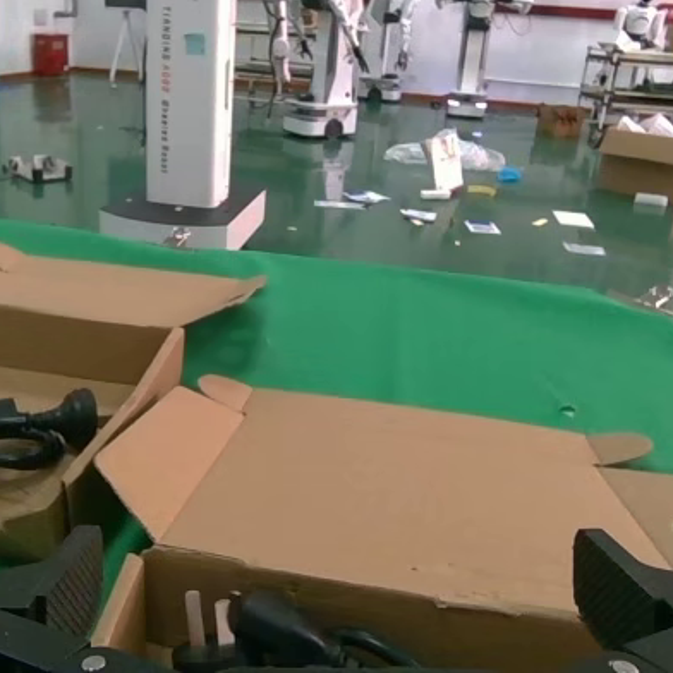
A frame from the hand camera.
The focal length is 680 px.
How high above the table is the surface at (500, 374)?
Its height is 0.000 m.
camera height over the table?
It's 0.266 m up.
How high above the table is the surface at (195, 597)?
It's 0.041 m up.
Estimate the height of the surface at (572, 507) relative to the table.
Its height is 0.030 m.
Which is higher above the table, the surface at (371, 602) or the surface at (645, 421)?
It's the surface at (371, 602).
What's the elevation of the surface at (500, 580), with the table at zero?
It's 0.043 m up.
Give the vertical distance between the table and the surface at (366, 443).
Its height is 0.020 m.
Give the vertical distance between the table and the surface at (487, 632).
It's 0.039 m up.
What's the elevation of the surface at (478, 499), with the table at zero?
It's 0.030 m up.
